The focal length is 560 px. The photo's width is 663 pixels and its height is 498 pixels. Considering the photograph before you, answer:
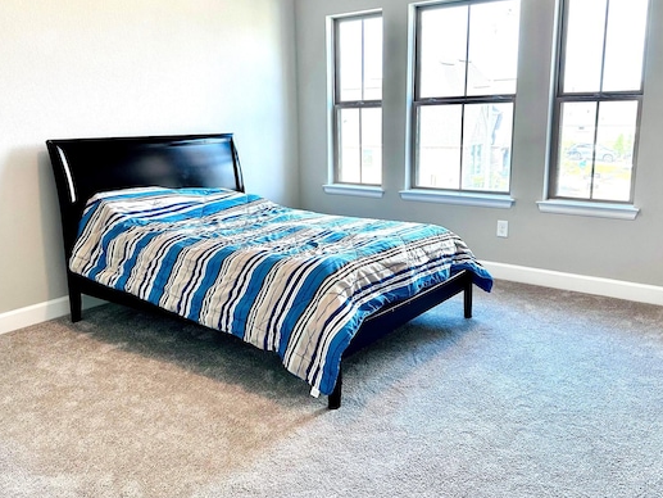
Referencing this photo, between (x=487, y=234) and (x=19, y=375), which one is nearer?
(x=19, y=375)

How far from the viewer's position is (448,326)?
3259 millimetres

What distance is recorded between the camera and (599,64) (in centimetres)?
358

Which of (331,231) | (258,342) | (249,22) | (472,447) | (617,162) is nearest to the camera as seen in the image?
(472,447)

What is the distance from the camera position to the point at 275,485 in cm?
189

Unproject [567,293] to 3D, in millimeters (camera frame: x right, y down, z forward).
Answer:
(1602, 298, 3831)

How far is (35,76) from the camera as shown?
3202mm

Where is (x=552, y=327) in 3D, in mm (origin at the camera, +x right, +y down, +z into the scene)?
(1256, 447, 3220)

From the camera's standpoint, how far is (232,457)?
2.04 m

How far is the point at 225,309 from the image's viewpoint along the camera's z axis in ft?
8.50

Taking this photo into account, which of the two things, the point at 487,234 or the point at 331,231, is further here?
the point at 487,234

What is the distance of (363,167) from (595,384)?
2.77 meters

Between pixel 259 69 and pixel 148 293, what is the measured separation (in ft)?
7.91

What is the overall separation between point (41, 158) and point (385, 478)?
270 cm

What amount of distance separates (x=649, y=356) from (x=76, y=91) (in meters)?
3.55

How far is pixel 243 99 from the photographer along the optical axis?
14.7ft

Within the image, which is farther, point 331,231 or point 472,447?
point 331,231

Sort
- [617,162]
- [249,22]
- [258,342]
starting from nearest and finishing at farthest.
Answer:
[258,342] < [617,162] < [249,22]

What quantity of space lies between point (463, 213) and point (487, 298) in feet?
2.64

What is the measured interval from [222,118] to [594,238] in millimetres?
2846

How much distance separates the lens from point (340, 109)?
483cm

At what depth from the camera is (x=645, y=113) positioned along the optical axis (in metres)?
3.43

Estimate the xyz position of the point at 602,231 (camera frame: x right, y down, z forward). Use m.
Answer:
(1.79, -0.12, 3.72)
